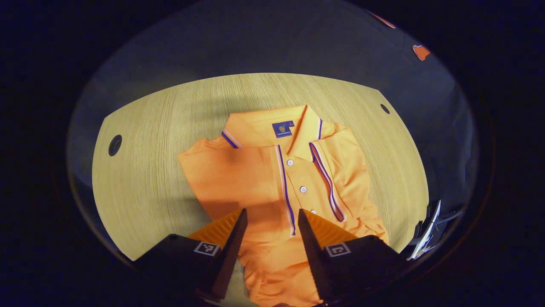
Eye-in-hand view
Query: Could you check if the spot at pixel 279,246 is closer to the camera than 70 mm? True or false?
Result: False.
Query: How far does the camera sit from the spot at pixel 187,154 (millimeters)? Leave out the unit.
Result: 176
Query: Is the spot at pixel 299,75 nearer to the camera than the spot at pixel 227,221, or the other way round?
Result: spot at pixel 227,221
Query: How far off is the spot at pixel 336,99 from whoever took this picture (millimeters)? Leave out the unit.
Result: 299
Query: More than 500 mm between the camera and the spot at pixel 325,181? True or false?
Result: False.
Query: Depth to the spot at pixel 358,163, please. Measure in millimeters. Leave out the unit.
Result: 221
Query: Between the spot at pixel 227,221 and the spot at pixel 299,75, what's the distance (millimeters)? Leave out the unit.
Result: 404
